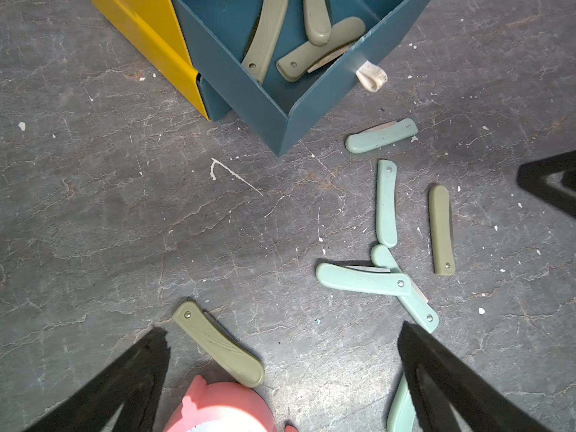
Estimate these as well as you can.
Depth to the point at (x=356, y=100), please.
0.312 meters
Which is farther from the spot the photo was taken from, the point at (x=562, y=133) or the point at (x=518, y=386)?
the point at (x=562, y=133)
Where along the depth axis is the point at (x=81, y=21), counting from the camera?
0.284 meters
